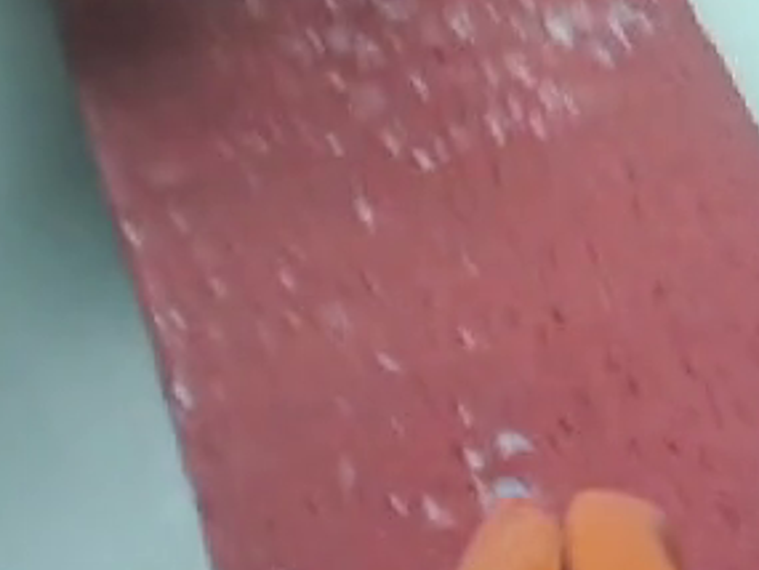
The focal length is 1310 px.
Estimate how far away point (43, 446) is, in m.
0.255
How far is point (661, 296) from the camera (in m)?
0.219
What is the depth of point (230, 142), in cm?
22.8
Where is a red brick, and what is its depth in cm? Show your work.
Position in the image: (464, 227)
Endpoints: (128, 253), (729, 79)
Apparent size = √((729 − 128)² + (253 − 79)²) = 626 px
Real size ≈ 10.9 cm
Depth = focal length × real size ÷ apparent size = 1310 × 10.9 ÷ 626 = 22.8 cm
